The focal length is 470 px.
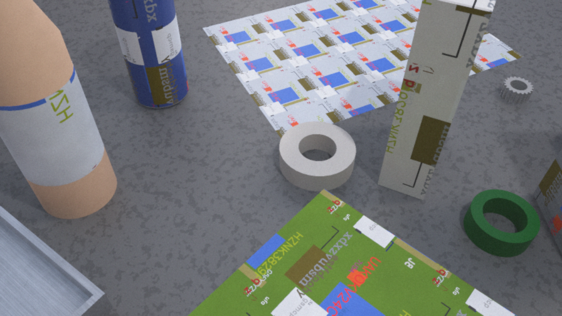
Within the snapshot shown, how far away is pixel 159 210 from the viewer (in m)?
0.37

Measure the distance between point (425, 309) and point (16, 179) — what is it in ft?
1.10

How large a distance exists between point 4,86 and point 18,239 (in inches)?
5.25

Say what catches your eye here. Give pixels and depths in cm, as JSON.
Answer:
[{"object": "gear", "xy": [516, 90], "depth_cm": 45.7}]

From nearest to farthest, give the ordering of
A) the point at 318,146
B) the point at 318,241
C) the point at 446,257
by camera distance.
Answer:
the point at 318,241, the point at 446,257, the point at 318,146

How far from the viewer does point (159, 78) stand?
16.77 inches

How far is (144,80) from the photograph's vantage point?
1.401 ft

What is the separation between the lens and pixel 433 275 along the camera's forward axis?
1.008 ft

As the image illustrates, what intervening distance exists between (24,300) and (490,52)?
502 millimetres

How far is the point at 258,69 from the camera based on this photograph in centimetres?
49.9

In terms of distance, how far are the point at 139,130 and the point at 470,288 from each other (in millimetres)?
306

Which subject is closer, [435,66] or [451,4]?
[451,4]

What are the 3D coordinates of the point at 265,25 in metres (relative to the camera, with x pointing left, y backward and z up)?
(0.018, -0.559, 0.157)

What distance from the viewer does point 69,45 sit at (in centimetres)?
52.8

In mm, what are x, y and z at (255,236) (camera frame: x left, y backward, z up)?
(19, -357, -59)

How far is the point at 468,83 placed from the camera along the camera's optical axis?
1.596 ft

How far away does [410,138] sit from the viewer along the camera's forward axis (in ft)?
1.13

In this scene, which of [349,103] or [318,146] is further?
[349,103]
